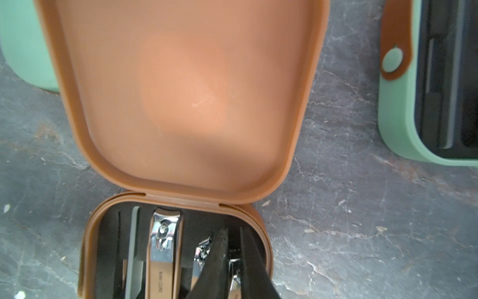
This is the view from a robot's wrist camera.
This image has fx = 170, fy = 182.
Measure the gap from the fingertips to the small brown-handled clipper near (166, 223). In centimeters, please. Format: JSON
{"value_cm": 4}
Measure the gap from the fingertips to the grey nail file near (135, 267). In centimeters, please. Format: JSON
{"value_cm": 6}
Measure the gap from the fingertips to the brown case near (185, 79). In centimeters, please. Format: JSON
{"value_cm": 8}
